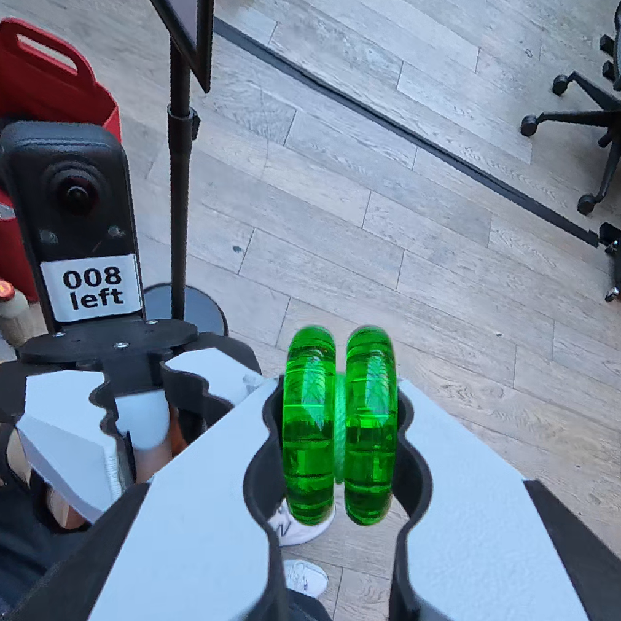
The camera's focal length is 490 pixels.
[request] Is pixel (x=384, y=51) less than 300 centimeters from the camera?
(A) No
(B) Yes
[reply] B
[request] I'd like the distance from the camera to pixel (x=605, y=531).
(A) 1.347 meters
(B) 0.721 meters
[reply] A
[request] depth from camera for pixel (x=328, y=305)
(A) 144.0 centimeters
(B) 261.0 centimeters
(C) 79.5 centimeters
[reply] A
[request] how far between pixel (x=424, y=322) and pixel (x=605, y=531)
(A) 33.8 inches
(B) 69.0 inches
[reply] A
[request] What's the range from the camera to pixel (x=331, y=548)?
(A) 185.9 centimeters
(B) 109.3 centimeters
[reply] B
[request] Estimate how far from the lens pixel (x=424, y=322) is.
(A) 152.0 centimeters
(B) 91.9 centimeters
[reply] A
